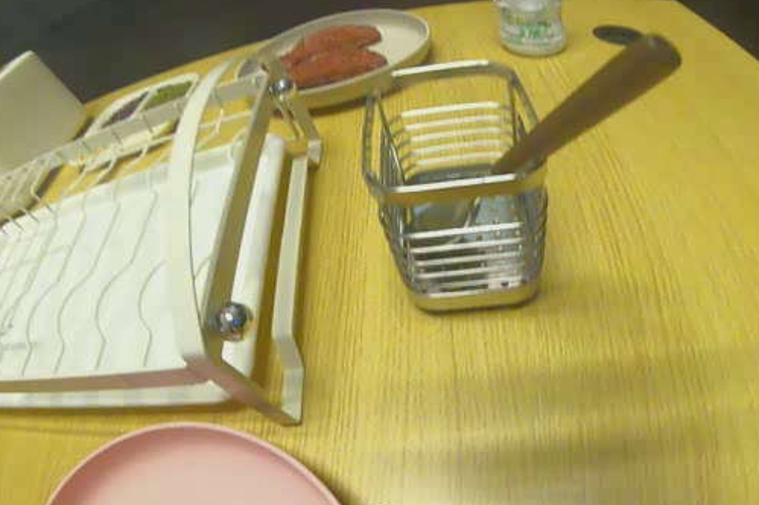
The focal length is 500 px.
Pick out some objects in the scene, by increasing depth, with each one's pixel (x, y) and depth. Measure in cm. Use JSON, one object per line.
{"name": "brown-handled utensil", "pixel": [648, 60], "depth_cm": 8.5}
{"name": "brown sausage", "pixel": [315, 70], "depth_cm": 41.9}
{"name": "white oval plate", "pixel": [405, 40], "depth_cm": 42.9}

